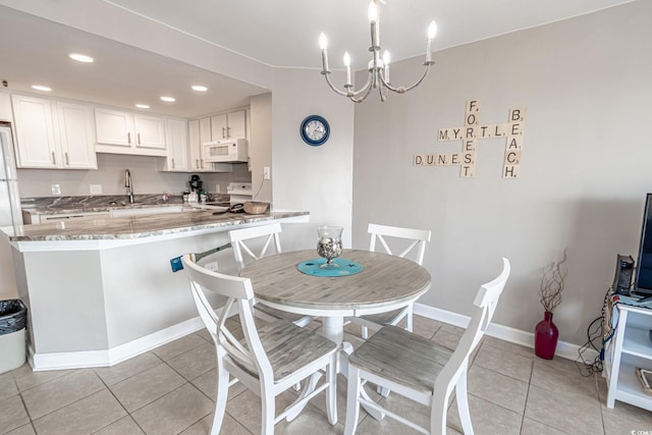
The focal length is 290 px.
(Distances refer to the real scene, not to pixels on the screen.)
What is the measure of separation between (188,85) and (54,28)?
112 cm

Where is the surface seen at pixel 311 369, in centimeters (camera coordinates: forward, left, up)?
(130, 7, -69)

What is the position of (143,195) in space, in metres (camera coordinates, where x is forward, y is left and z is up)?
(4.50, 2.87, 0.35)

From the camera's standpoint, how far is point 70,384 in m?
1.78

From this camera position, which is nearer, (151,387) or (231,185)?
(151,387)

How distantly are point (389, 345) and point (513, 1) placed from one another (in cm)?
219

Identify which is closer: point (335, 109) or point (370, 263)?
point (370, 263)

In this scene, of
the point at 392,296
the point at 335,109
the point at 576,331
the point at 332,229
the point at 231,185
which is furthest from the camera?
the point at 231,185

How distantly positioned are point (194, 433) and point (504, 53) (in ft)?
10.5

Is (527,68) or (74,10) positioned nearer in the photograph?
(74,10)

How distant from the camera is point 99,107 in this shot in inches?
146

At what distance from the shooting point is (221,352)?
1.33 m

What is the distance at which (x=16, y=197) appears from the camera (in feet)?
9.94

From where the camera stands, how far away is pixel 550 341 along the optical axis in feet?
6.81

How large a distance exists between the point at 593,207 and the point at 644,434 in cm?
131

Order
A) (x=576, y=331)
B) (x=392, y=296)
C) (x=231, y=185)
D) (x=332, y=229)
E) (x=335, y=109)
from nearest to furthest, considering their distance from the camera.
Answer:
(x=392, y=296) → (x=332, y=229) → (x=576, y=331) → (x=335, y=109) → (x=231, y=185)

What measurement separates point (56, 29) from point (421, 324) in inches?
135

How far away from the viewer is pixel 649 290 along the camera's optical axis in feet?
5.33

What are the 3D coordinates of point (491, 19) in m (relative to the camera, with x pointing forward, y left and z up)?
(2.01, -1.16, 1.38)

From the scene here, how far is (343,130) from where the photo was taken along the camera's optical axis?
3.06 meters

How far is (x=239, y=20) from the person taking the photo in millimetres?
2047

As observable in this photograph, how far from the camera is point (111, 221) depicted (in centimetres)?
231

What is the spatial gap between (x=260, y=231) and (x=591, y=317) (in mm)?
2471
